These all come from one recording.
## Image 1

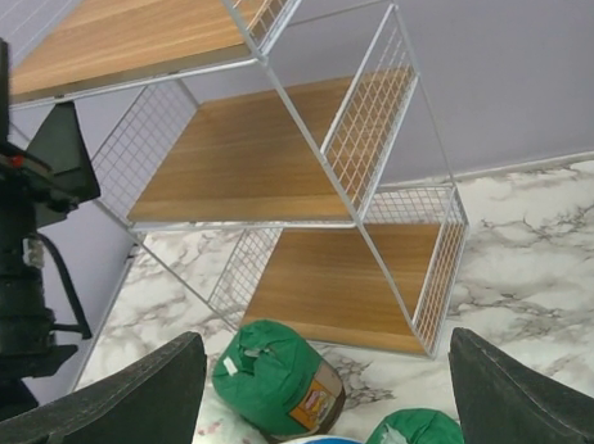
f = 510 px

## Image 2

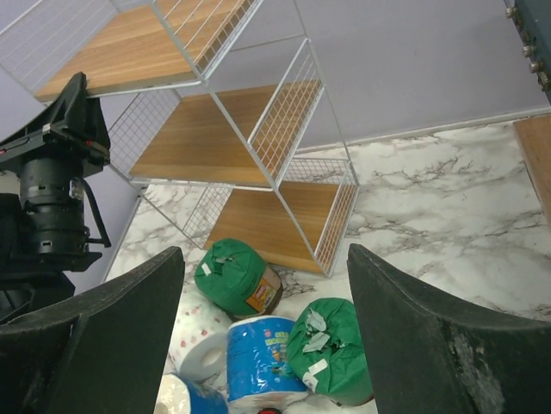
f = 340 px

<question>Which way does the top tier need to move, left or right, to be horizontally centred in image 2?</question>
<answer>right</answer>
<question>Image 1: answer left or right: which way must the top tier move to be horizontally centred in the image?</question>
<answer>right</answer>
